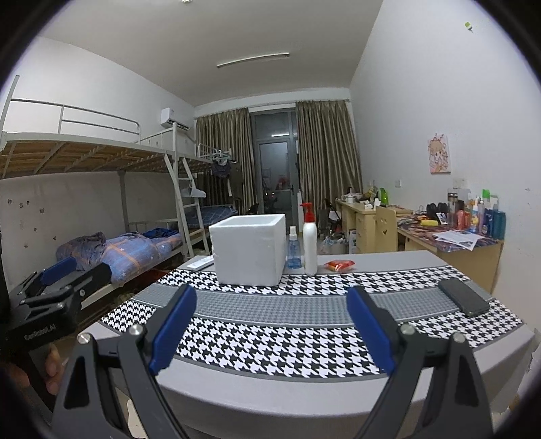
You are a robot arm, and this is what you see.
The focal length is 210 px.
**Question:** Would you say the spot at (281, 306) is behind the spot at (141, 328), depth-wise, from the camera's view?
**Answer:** Yes

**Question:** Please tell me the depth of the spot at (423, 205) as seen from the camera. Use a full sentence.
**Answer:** From where the picture was taken, the spot at (423, 205) is about 1.54 metres away.

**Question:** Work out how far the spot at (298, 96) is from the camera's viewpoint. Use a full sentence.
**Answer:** The distance between the lens and the spot at (298, 96) is 3.60 metres.

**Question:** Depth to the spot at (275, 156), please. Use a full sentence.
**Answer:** Along the camera's viewing axis, the spot at (275, 156) is 4.09 metres out.

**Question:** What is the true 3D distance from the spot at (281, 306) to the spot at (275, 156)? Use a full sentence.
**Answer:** The actual distance between the spot at (281, 306) and the spot at (275, 156) is close to 4.03 metres.

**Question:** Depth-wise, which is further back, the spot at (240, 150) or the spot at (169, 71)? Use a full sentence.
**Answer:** Comparing the spot at (240, 150) with the spot at (169, 71), the object at greater depth is the spot at (240, 150).

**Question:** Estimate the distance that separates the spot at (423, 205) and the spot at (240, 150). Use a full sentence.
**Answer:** From the spot at (423, 205) to the spot at (240, 150) it is 3.46 metres.

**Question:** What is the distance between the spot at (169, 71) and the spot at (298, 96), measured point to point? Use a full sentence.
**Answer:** The spot at (169, 71) and the spot at (298, 96) sit about 2.56 metres from each other.

